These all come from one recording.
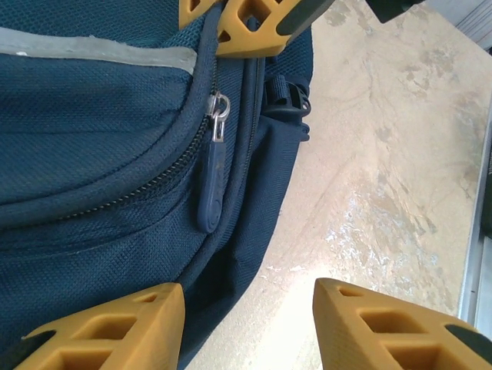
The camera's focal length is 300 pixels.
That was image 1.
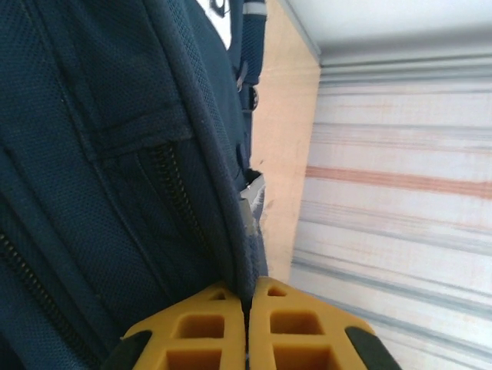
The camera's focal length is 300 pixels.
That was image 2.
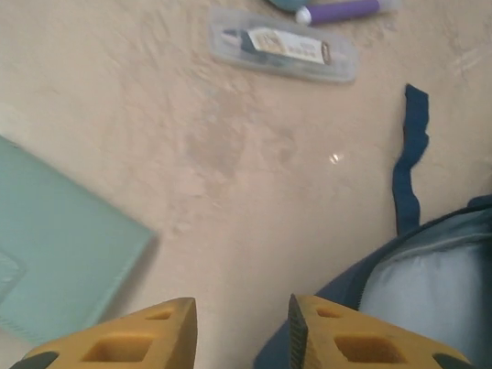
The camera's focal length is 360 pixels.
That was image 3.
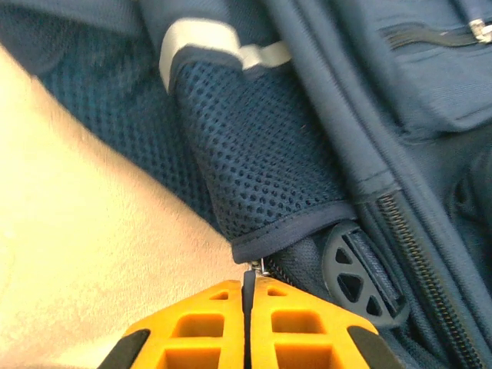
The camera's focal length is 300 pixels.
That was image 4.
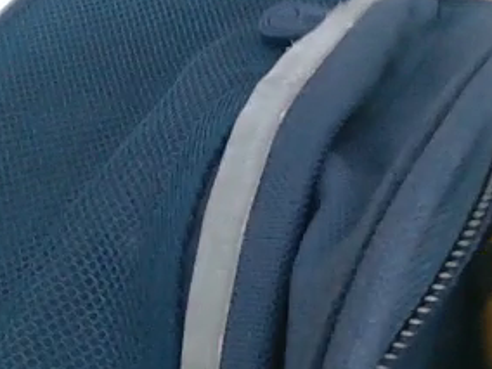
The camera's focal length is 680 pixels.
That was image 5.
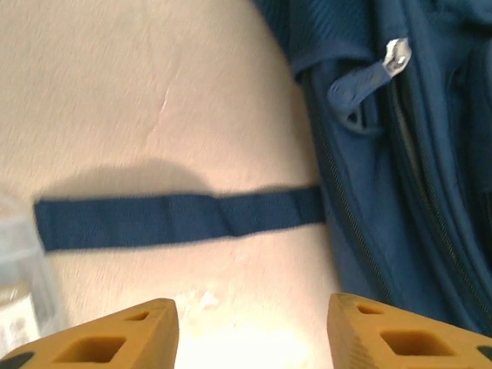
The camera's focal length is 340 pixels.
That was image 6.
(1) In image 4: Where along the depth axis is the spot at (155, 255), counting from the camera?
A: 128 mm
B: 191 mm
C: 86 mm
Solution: A
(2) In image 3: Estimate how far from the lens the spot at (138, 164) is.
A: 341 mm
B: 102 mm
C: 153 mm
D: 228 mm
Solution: D
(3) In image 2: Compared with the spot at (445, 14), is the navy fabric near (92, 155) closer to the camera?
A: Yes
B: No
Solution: A
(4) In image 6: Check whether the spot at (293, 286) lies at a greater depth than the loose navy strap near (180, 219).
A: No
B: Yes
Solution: B
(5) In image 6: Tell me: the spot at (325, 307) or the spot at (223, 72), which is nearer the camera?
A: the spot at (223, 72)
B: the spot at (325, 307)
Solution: A
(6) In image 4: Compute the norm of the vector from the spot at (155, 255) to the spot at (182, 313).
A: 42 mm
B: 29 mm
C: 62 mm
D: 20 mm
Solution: C
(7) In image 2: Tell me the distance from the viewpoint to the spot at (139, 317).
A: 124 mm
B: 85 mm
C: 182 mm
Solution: B
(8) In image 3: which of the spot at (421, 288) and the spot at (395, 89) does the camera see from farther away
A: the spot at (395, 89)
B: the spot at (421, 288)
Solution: A
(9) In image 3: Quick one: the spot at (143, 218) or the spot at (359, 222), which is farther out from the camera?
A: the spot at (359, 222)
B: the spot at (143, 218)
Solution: A
